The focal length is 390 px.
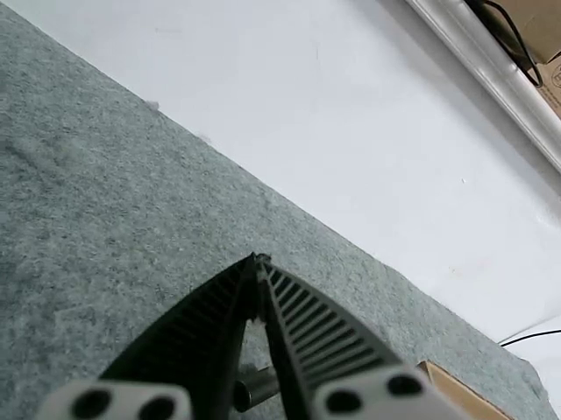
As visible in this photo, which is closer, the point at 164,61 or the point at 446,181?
the point at 164,61

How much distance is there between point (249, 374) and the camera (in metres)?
0.244

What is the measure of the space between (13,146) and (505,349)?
0.749 metres

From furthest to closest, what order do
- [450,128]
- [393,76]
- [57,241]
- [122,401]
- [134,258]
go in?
[450,128] > [393,76] > [134,258] > [57,241] > [122,401]

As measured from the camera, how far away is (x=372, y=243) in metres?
0.540

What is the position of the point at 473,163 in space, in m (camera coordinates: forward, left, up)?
(0.479, -0.234, 0.057)

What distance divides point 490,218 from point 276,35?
0.367m

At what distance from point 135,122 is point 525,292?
2.007ft

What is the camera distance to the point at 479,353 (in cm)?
57.7

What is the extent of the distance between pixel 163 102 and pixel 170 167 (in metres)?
0.094

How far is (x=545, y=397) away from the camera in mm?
648

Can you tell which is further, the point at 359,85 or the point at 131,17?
the point at 359,85

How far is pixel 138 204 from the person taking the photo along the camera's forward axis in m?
0.298

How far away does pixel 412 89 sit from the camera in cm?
42.1

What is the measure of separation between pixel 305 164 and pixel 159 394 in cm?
40.9

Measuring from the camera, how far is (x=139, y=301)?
0.786 ft

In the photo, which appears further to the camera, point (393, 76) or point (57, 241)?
point (393, 76)

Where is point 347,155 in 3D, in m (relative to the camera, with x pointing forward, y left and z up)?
(0.461, -0.079, 0.064)

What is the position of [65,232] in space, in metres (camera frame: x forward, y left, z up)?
(0.238, 0.128, -0.013)

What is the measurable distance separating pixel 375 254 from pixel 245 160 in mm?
230

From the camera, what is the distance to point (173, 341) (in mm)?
86

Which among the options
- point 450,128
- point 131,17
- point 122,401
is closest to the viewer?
point 122,401

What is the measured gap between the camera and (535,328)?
0.669 m
